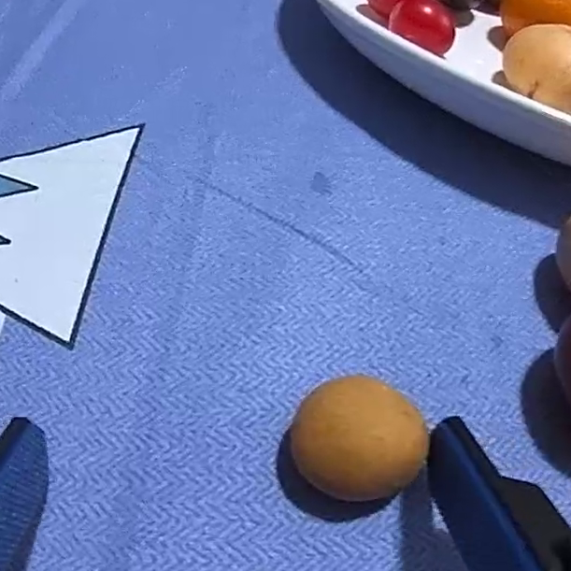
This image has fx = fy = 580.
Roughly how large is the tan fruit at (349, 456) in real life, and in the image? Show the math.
Actual size ≈ 2.6 cm
Edge pixels: (327, 495), (390, 386)
Size in the image = √((390 − 327)² + (495 − 386)²) = 126 px
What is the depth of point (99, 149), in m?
0.194
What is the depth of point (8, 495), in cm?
9.3
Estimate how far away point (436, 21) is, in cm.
20.1
